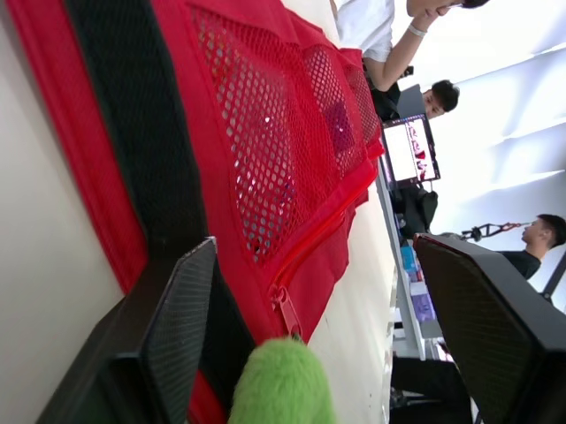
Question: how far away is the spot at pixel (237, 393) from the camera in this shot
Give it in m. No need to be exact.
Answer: around 0.09 metres

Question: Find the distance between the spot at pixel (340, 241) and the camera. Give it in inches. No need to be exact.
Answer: around 9 inches

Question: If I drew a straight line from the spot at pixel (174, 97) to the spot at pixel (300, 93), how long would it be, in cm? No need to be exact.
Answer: around 11 centimetres

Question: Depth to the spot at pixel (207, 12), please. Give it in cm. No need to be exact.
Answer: around 12 centimetres

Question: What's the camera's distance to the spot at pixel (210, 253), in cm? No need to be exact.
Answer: around 9 centimetres

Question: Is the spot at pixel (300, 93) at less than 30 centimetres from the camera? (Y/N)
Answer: Y

